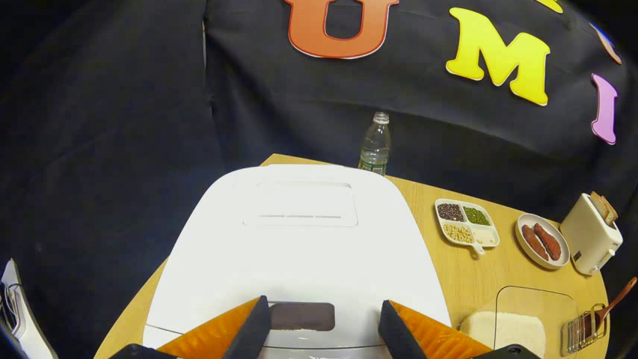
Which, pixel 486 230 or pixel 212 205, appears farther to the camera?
pixel 486 230

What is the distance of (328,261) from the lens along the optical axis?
18.3 centimetres

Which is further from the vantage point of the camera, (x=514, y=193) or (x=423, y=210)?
(x=514, y=193)

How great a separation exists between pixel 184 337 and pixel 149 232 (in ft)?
2.18

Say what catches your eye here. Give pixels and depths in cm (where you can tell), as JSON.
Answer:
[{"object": "brown wooden spoon", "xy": [625, 290]}, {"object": "small wire chopstick holder", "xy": [580, 328]}, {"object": "pale wooden counter", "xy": [455, 272], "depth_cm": 32.5}, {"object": "dark rectangular button", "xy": [301, 316], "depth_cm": 13.7}]

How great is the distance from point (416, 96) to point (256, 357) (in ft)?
2.11

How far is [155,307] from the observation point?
0.419 ft

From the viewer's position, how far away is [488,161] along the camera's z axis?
21.82 inches

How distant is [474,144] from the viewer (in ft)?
1.81

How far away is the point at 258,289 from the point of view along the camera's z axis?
0.16m

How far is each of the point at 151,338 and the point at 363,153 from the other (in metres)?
0.46

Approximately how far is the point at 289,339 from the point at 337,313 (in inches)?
1.57

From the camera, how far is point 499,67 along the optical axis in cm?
42.6

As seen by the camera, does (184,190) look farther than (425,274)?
Yes

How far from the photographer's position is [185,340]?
0.08 metres

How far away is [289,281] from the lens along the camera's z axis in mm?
165

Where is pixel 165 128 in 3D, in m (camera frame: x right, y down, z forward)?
(-0.425, -0.180, 0.555)

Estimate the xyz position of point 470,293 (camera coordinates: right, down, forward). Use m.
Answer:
(0.242, 0.197, 0.281)
